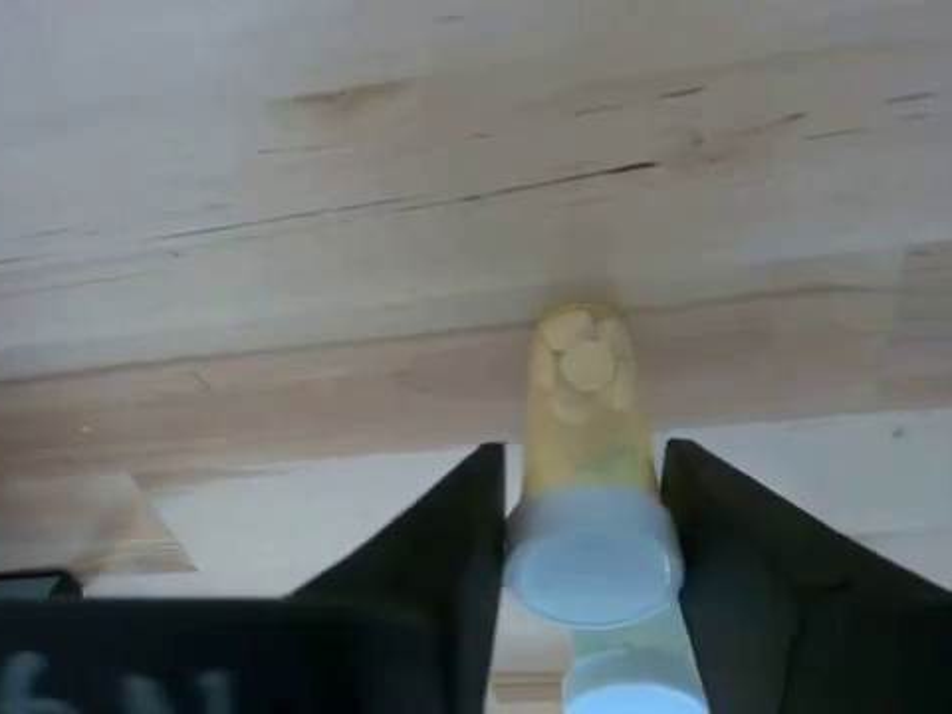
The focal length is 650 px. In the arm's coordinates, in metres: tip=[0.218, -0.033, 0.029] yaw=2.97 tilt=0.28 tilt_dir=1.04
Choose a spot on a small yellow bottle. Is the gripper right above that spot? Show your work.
Small yellow bottle: pixel (594, 562)
Going straight down, the gripper lands at: (584, 466)
Offset right in the picture: about 0.002 m
Offset up in the picture: about 0.003 m
Picture right, in the arm's axes = (cos(yaw), sin(yaw)) = (cos(2.97), sin(2.97)) = (-0.985, 0.171)
Picture up, in the arm's axes = (-sin(yaw), cos(yaw)) = (-0.171, -0.985)
Move = offset right * picture right + offset up * picture up = 0.002 * (-0.985, 0.171) + 0.003 * (-0.171, -0.985) = (-0.002, -0.003) m
Target = tip + move = (0.218, -0.033) + (-0.002, -0.003) = (0.216, -0.036) m
Distance to move = sqrt((-0.002)^2 + (-0.003)^2) = 0.004 m
Lined up (within 0.02 m)? 0.004 < 0.02, so yes
